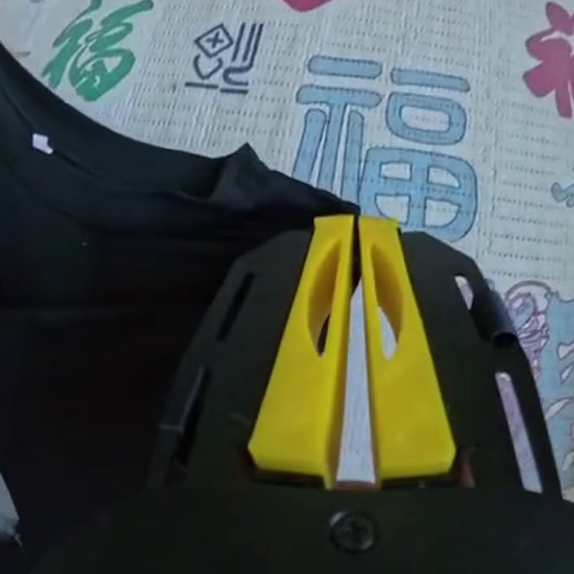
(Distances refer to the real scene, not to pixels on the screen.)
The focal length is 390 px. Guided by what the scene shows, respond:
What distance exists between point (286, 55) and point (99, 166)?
0.504 ft

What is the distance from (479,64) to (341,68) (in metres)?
0.105

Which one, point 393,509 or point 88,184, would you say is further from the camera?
point 88,184

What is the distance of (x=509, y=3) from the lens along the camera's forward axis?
0.231 metres

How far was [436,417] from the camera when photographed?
2.54 inches

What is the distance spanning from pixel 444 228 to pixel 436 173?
38mm

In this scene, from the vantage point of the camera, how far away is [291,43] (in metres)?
0.250

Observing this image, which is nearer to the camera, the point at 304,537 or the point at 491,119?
the point at 304,537

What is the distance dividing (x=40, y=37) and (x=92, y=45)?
0.239ft

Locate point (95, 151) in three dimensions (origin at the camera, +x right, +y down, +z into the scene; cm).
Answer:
(-14.0, -9.0, 25.8)

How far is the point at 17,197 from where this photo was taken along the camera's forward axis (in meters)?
0.275

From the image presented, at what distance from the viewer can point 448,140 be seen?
0.238 meters

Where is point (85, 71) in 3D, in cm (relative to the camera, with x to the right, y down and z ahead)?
(-16.9, -16.3, 27.0)

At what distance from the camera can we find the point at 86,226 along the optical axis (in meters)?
0.271

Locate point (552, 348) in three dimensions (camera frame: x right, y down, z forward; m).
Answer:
(0.178, 0.048, 0.230)

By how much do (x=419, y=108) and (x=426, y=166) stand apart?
0.042m

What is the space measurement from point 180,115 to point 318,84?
0.100m

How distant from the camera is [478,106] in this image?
23.5 cm

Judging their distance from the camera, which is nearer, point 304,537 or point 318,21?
point 304,537

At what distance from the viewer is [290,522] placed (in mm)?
52

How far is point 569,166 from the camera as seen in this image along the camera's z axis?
228 millimetres
